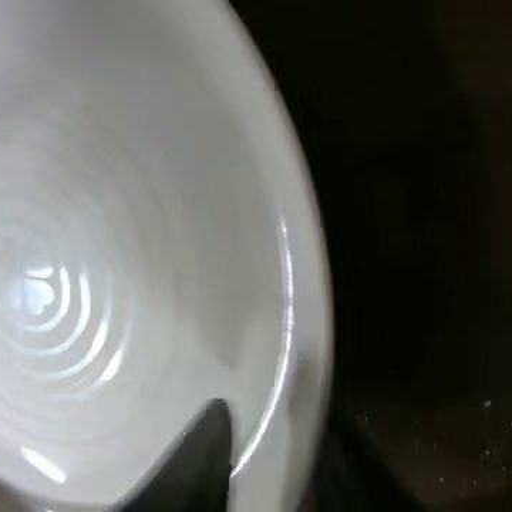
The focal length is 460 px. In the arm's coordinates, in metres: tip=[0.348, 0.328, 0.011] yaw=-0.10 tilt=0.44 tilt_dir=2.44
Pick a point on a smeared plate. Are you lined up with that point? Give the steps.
Smeared plate: at (33, 270)
Going straight down, the gripper lands at: (279, 409)
Offset right in the picture: about -0.071 m
Offset up in the picture: about 0.025 m
Picture right, in the arm's axes = (cos(yaw), sin(yaw)) = (cos(-0.10), sin(-0.10)) = (0.995, -0.100)
Picture up, in the arm's axes = (-sin(yaw), cos(yaw)) = (0.100, 0.995)
Move = offset right * picture right + offset up * picture up = -0.071 * (0.995, -0.100) + 0.025 * (0.100, 0.995) = (-0.068, 0.032) m
New position = tip + move = (0.348, 0.328) + (-0.068, 0.032) = (0.280, 0.360) m
Length of the move = sqrt((-0.068)^2 + 0.032^2) = 0.075 m
Lined up (within 0.02 m)? 0.075 >= 0.02, so no
